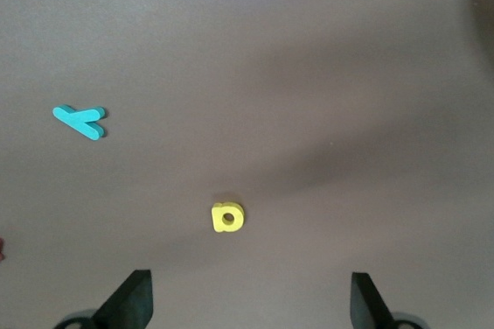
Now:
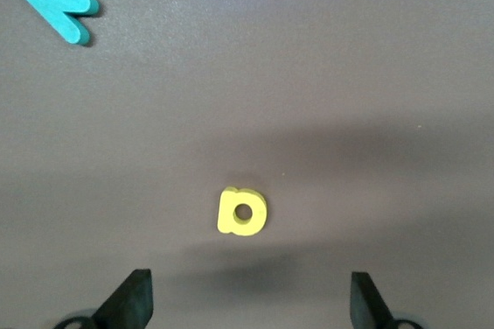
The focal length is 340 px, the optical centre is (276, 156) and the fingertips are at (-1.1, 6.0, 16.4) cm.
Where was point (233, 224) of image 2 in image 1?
[223, 226]
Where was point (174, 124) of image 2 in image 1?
[171, 171]
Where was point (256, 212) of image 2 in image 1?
[236, 216]
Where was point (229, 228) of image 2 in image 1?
[222, 228]
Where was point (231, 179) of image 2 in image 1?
[217, 198]
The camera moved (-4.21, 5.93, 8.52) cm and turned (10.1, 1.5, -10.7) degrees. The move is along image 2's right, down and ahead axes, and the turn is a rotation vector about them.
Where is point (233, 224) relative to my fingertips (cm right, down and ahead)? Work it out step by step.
Match in image 1: (223, 226)
Lens distortion: small
With the camera's turn undone = (223, 226) rotated by (-10.1, -1.5, 10.7) degrees = (192, 279)
Shift in y = 279 - 224 = 55 px
Pixels from centre = 279 - 156 = 123 px
Depth = (focal length * move down - pixels from centre * move ahead) / shift = (340 * 5.93 - 123 * 8.52) / 55 = (2016.2 - 1047.96) / 55 = 968.24 / 55 = 17.6 cm
Right of the camera = (x - centre x) * depth / focal length = (233 - 276) * 17.6 / 340 = -2.2 cm
Down from the camera = (y - centre y) * depth / focal length = (224 - 156) * 17.6 / 340 = 3.5 cm
From the fingertips = (right, down, depth) - fingertips = (-2.2, 3.5, 17.6) - (-1.1, 6.0, 16.4) = (-1.1, -2.5, 1.2) cm
Between the fingers? no
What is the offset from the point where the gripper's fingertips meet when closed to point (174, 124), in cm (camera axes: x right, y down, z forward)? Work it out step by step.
Match in image 1: (171, 171)
Lens distortion: small
With the camera's turn undone = (171, 171) rotated by (-10.1, -1.5, 10.7) degrees = (152, 211)
Shift in y = 211 - 124 = 87 px
Pixels from centre = 211 - 156 = 55 px
Depth = (focal length * move down - pixels from centre * move ahead) / shift = (340 * 5.93 - 55 * 8.52) / 87 = (2016.2 - 468.6) / 87 = 1547.6 / 87 = 17.8 cm
Right of the camera = (x - centre x) * depth / focal length = (174 - 276) * 17.8 / 340 = -5.3 cm
Down from the camera = (y - centre y) * depth / focal length = (124 - 156) * 17.8 / 340 = -1.7 cm
From the fingertips = (right, down, depth) - fingertips = (-5.3, -1.7, 17.8) - (-1.1, 6.0, 16.4) = (-4.2, -7.7, 1.4) cm
Between the fingers? no
